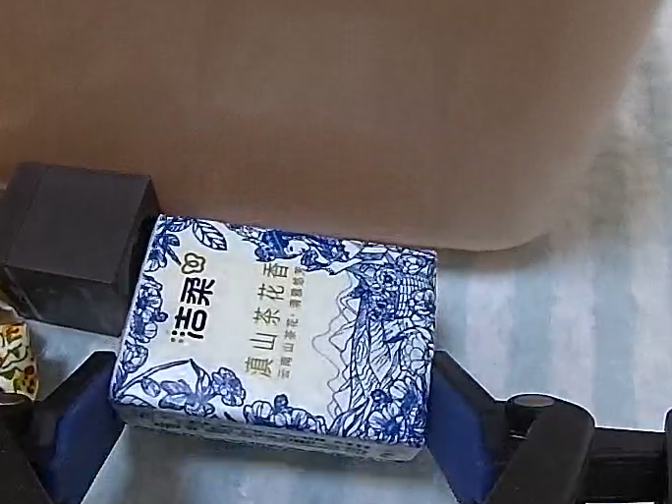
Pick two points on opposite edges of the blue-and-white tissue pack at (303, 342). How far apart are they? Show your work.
True size ≈ 5.6 cm
Opposite edges: (126, 318), (429, 360)
Size in pixels = √((429 − 126)² + (360 − 318)²) = 306 px
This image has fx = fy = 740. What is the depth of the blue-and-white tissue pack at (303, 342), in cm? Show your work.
Depth = focal length × true size / size in pixels = 740 × 5.6 / 306 = 13.5 cm
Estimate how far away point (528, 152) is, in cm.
16.1
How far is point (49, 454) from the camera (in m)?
0.095
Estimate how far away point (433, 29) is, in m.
0.136
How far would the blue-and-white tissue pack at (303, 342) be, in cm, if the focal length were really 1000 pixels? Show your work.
Depth = focal length × true size / size in pixels = 1000 × 5.6 / 306 = 18.3 cm
